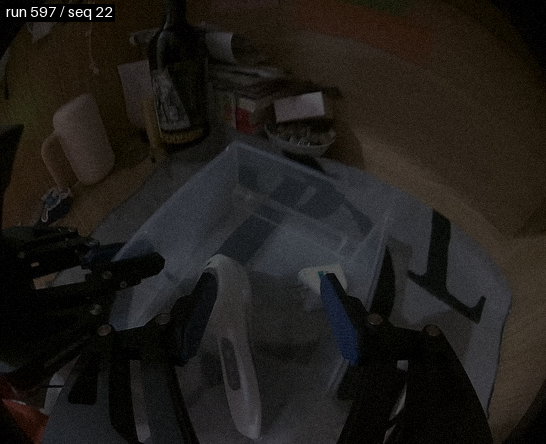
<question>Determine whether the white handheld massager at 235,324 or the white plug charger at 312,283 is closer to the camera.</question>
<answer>The white handheld massager</answer>
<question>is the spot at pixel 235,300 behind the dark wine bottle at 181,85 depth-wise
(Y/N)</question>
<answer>N</answer>
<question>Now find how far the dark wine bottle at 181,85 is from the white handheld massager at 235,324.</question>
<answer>25.7cm</answer>
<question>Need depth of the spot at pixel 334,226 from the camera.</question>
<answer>20.7cm</answer>
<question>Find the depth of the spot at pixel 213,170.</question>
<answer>18.2cm</answer>
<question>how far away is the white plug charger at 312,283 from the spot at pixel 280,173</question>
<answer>10.4cm</answer>
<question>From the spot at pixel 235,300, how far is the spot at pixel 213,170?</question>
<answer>11.4cm</answer>
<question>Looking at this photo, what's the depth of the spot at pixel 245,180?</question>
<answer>22.2cm</answer>
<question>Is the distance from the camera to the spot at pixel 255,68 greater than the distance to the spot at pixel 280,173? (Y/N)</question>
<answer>Y</answer>
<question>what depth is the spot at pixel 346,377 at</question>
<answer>14.0cm</answer>
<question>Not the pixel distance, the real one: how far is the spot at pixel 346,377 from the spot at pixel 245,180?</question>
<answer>22.0cm</answer>
